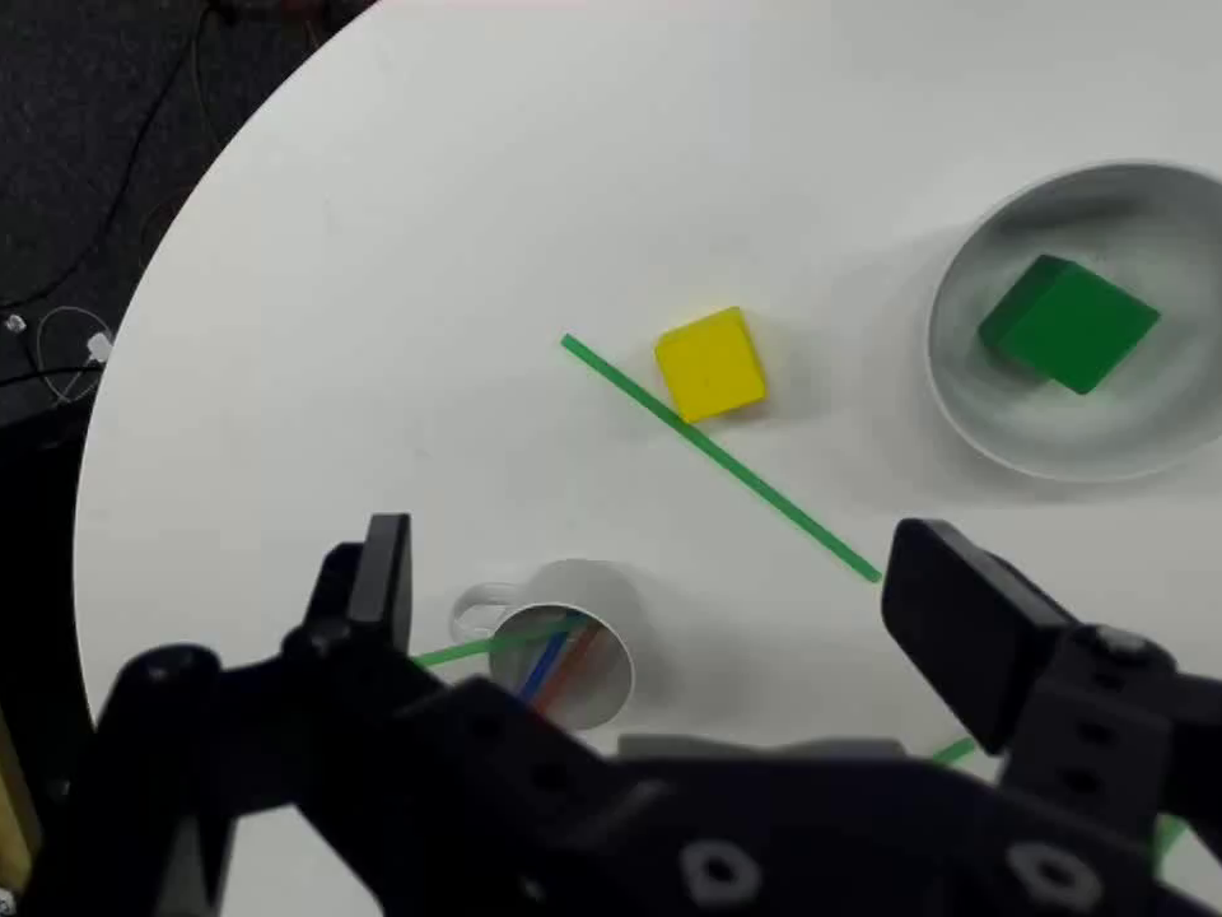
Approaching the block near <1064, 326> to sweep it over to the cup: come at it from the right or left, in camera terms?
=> Right.
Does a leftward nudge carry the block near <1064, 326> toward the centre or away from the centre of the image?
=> Toward the centre.
